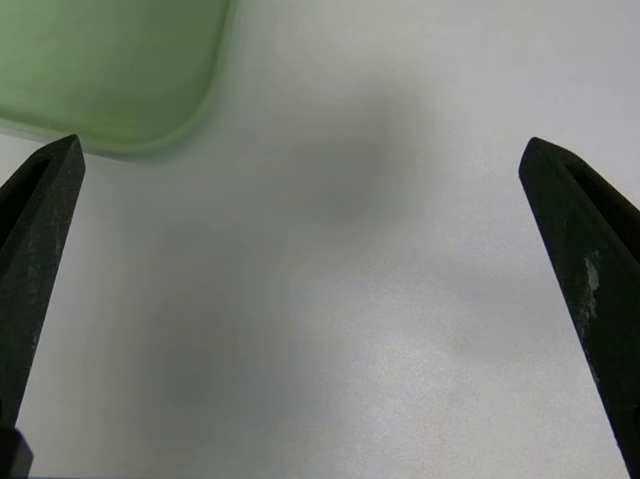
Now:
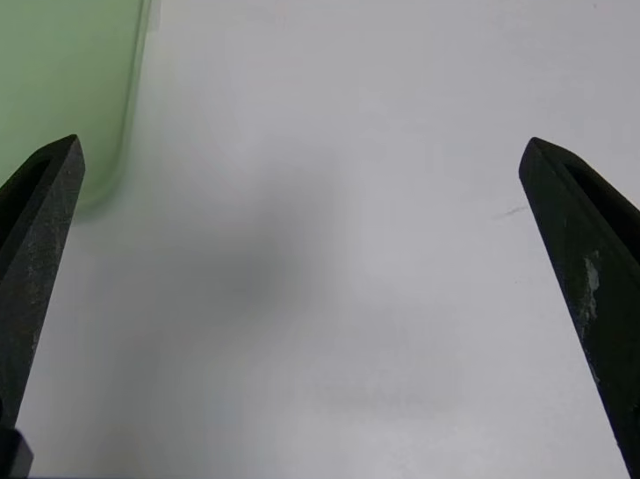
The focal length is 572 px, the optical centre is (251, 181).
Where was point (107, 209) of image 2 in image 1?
[189, 144]
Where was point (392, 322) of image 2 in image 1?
[545, 350]
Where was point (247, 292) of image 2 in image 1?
[358, 281]
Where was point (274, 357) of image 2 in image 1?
[381, 367]
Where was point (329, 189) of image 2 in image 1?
[492, 159]
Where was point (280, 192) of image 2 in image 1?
[423, 154]
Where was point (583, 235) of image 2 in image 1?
on the gripper
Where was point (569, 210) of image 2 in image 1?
on the gripper
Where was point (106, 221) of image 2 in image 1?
[186, 161]
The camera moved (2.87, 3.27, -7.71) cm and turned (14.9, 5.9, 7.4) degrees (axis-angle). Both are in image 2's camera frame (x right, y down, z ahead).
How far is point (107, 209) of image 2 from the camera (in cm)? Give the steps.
In image 1: (189, 144)
Lens distortion: small
Corrected for the turn = (189, 144) rotated by (-14.9, -5.9, -7.4) degrees = (132, 307)
Disparity in y = 307 - 209 = 98 px
Pixels from centre = 307 - 181 = 126 px
Depth = (focal length * move down - pixels from centre * move ahead) / disparity = (572 * 3.27 - 126 * (-7.71)) / 98 = (1870.44 - (-971.46)) / 98 = 2841.9 / 98 = 29.0 cm
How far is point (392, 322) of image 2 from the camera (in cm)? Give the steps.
In image 1: (545, 350)
Lens distortion: small
Corrected for the turn = (545, 350) rotated by (-14.9, -5.9, -7.4) degrees = (531, 475)
Disparity in y = 475 - 322 = 153 px
Pixels from centre = 475 - 181 = 294 px
Depth = (focal length * move down - pixels from centre * move ahead) / disparity = (572 * 3.27 - 294 * (-7.71)) / 153 = (1870.44 - (-2266.74)) / 153 = 4137.18 / 153 = 27.0 cm
